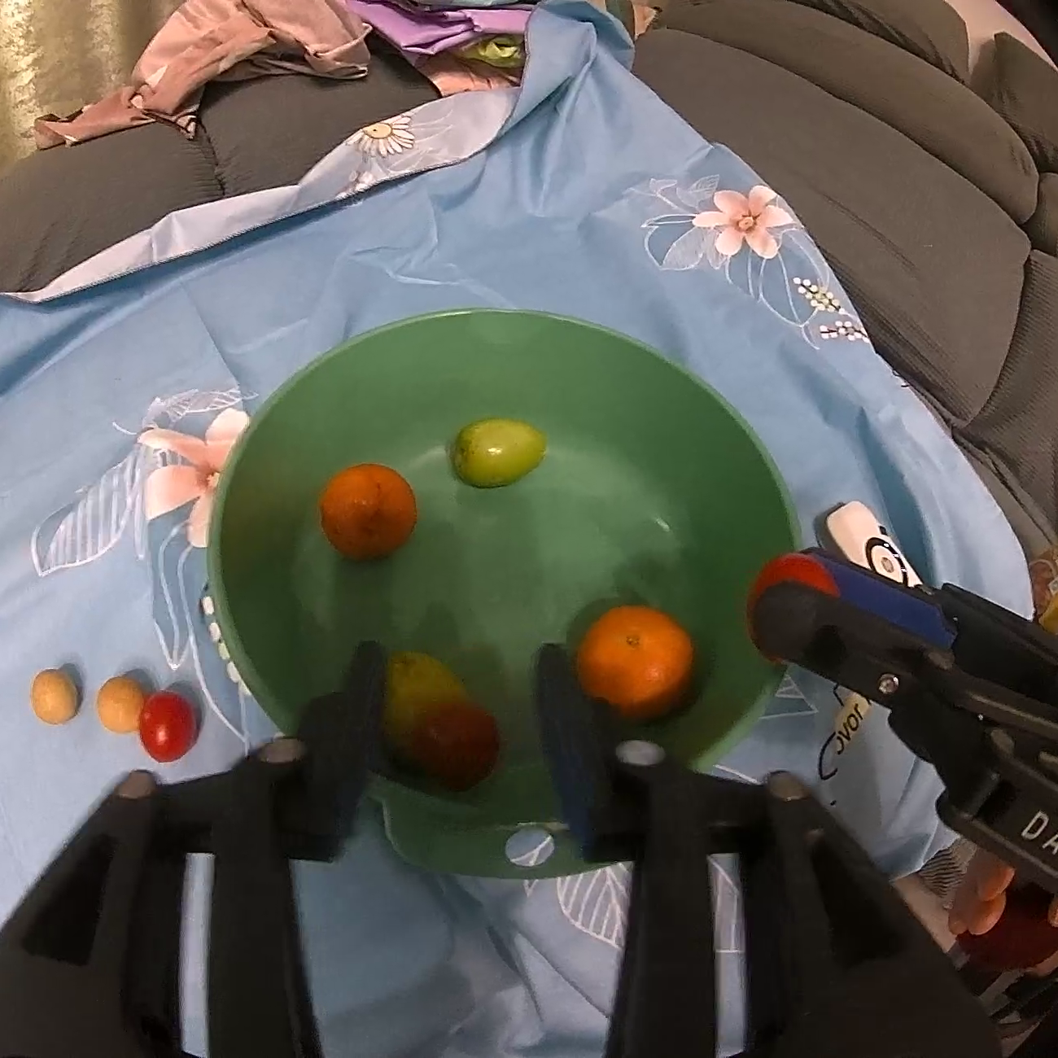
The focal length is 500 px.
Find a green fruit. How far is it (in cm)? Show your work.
Location: (496, 452)
Edges: (450, 453), (545, 453)
Apparent span = 545 - 450 = 95 px
True span: about 4.6 cm
Depth = focal length * true span / apparent span = 500 * 4.6 / 95 = 24.2 cm
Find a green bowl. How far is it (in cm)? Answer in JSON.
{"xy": [628, 382], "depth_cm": 21.6}
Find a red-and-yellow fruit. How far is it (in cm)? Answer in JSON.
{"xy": [436, 719], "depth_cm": 15.0}
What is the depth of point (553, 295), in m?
0.369
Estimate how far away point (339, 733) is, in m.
0.081
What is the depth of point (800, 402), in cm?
32.2
